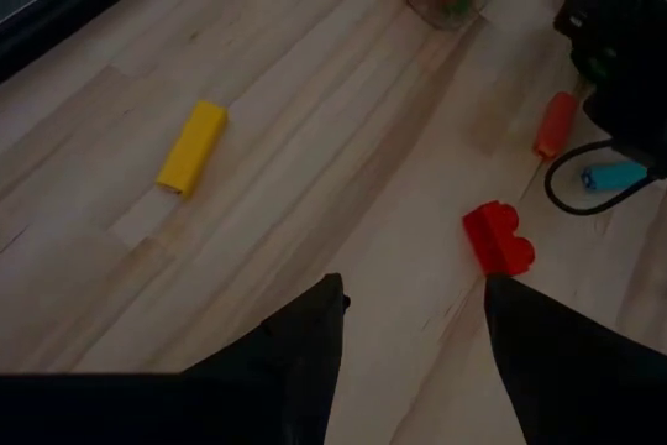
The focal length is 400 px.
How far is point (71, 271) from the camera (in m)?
0.270
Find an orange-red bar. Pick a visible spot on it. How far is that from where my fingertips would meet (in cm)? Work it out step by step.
Where the fingertips would meet: pixel (420, 295), depth ≈ 11.0 cm
Orange-red bar: pixel (553, 124), depth ≈ 40.2 cm
Ahead = object depth − fingertip depth = 40.2 − 11.0 = 29.2 cm
Right of the fingertips ≈ 16.3 cm
Down from the fingertips ≈ -12.2 cm
Distance = √(ahead² + right² + down²) = √(29.2² + 16.3² + (-12.2)²) = 35.6 cm
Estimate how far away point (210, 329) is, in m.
0.281
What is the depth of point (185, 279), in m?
0.286
